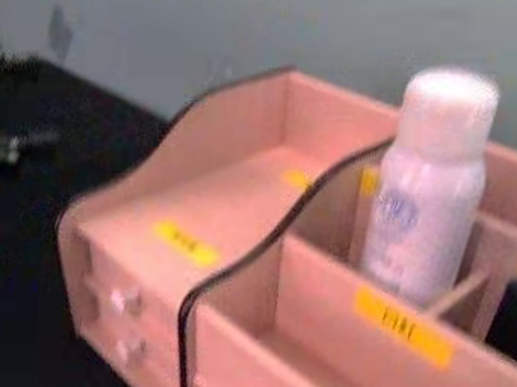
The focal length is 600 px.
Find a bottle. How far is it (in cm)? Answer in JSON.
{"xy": [434, 170], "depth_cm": 23.6}
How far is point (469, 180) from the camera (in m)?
0.24
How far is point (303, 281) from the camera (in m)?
0.30
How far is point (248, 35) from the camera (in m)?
0.55
